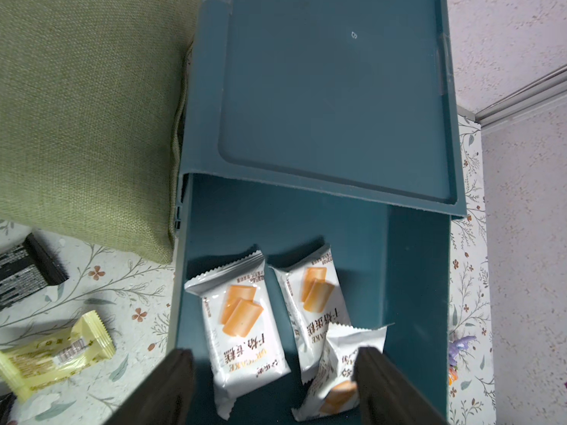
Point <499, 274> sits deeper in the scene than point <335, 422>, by 39.5 cm.
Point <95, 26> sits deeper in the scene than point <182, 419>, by 11.1 cm.
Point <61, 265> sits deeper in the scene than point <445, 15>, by 5.2 cm.
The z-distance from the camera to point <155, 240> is 23.9 cm.
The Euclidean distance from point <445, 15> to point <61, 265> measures 41.8 cm.
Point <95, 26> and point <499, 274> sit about 78.2 cm from each other.
